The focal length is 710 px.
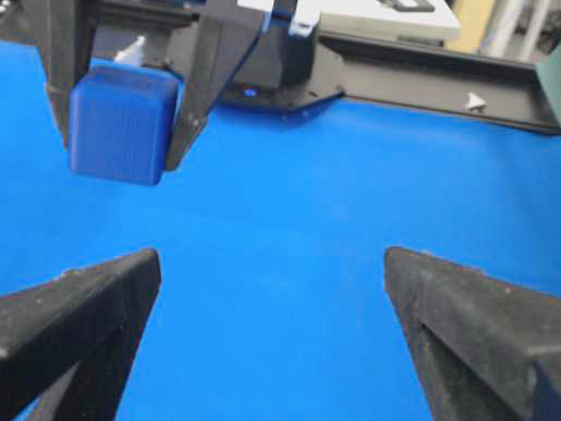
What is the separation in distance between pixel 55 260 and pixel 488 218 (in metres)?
0.387

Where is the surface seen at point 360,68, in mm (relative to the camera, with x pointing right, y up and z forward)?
(97, 174, 870)

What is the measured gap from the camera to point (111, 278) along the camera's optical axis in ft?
0.414

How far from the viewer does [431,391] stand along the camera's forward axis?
0.128 metres

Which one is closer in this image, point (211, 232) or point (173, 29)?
point (211, 232)

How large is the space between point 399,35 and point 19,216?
796 millimetres

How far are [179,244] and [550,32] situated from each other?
271.9 centimetres

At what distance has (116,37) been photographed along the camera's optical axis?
2.759 feet

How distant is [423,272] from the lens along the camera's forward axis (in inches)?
5.10

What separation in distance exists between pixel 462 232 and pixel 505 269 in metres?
0.053

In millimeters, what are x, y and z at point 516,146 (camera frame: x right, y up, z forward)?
(258, 70, 775)

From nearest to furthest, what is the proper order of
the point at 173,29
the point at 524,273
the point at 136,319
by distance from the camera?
the point at 136,319 → the point at 524,273 → the point at 173,29

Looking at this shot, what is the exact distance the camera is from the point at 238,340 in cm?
49.2

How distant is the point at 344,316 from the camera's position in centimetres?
52.8

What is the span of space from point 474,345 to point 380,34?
111.6cm

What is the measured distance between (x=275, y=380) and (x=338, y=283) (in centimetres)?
11.4

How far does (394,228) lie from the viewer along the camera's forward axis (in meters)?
0.625

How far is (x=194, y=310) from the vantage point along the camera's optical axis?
50.9 cm

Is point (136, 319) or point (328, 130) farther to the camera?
point (328, 130)

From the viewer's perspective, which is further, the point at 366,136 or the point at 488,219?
the point at 366,136

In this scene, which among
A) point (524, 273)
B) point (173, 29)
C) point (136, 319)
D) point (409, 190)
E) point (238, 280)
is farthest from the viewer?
point (173, 29)

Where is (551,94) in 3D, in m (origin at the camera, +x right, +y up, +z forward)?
(0.332, 0.142, 0.871)

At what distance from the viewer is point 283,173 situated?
2.179ft
